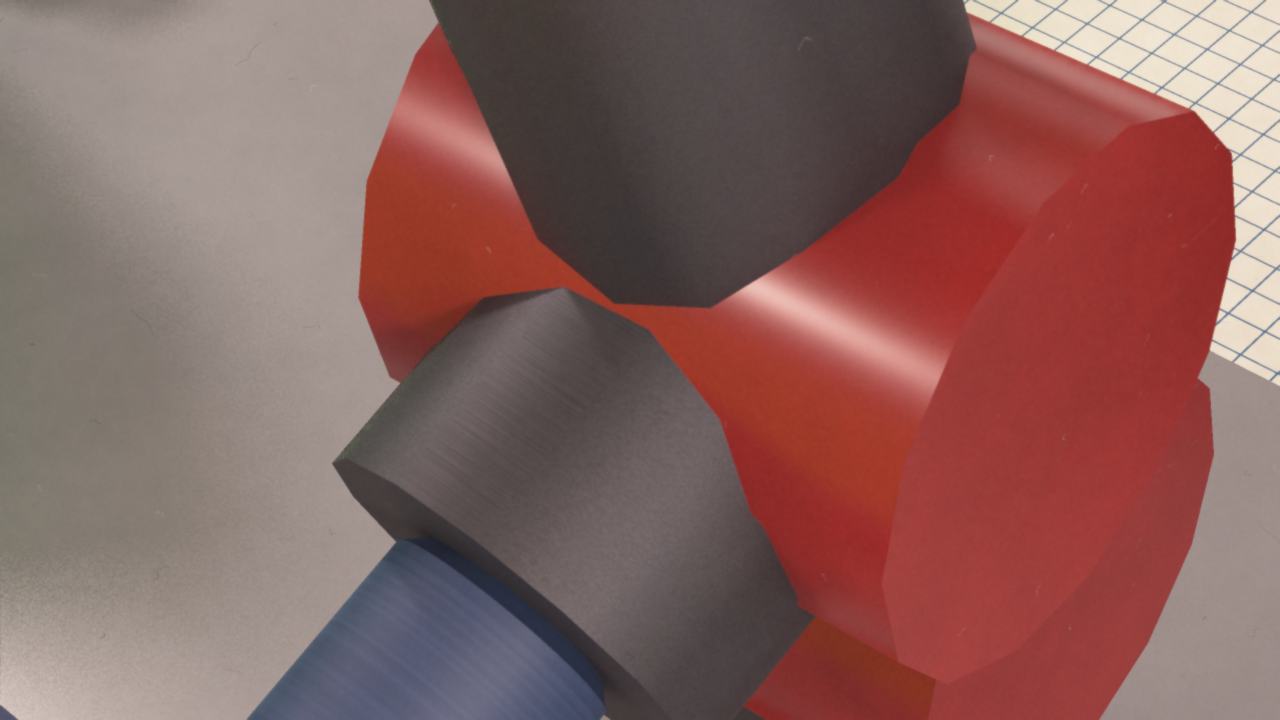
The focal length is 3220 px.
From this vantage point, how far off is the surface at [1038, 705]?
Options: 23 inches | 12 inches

23 inches

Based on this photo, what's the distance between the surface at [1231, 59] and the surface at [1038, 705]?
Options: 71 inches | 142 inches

71 inches

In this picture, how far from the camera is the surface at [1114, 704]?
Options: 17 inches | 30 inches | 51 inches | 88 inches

30 inches

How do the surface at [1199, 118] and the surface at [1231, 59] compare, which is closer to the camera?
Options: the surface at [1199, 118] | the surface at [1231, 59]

the surface at [1199, 118]

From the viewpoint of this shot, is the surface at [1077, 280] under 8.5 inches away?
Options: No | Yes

No

